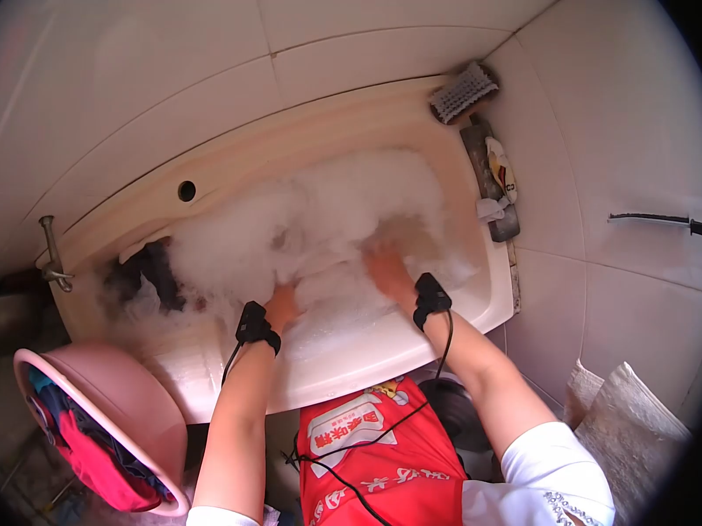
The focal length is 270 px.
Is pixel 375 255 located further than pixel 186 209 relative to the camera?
Yes

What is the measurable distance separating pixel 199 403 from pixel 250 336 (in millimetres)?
239

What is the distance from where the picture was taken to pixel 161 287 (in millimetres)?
457

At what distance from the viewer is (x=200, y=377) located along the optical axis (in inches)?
17.73

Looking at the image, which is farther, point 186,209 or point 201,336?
point 201,336

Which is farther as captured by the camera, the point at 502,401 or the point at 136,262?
the point at 136,262

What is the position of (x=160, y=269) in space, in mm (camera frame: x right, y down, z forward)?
(-389, 19, 451)

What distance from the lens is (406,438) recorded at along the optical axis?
453 millimetres

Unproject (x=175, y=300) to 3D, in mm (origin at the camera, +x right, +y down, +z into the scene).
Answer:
(-352, 82, 458)

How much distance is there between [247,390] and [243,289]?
232 millimetres

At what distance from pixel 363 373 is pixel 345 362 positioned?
0.161ft

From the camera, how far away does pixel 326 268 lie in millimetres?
525

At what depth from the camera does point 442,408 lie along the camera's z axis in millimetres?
963

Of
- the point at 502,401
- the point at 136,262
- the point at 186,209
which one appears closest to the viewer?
the point at 502,401

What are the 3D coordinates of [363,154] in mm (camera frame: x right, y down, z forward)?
(26, -202, 475)

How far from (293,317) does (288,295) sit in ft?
0.157

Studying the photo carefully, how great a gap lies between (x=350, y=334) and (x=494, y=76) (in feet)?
1.745

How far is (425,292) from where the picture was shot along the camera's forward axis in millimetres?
429

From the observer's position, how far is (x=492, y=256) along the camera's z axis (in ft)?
1.480

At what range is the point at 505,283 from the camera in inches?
18.45

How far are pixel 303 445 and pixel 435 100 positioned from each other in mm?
735

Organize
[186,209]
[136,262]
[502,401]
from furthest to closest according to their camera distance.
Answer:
[136,262] → [186,209] → [502,401]

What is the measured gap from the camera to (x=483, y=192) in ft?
1.353
